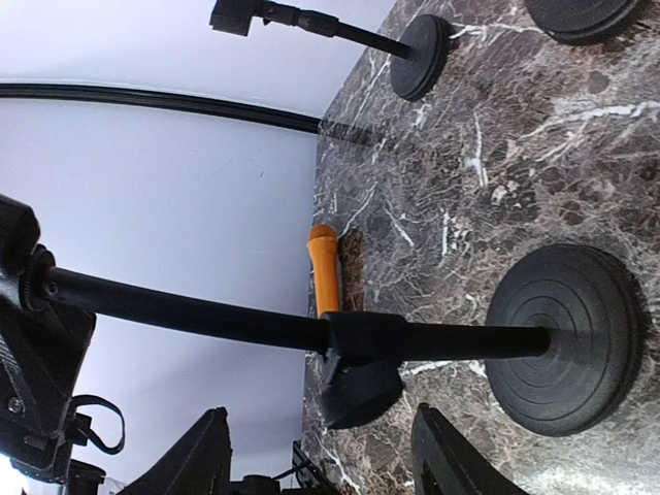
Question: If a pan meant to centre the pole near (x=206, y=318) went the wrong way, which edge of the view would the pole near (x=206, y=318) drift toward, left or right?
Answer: Left.

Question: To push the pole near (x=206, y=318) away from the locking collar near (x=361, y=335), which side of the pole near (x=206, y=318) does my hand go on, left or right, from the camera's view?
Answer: Right.

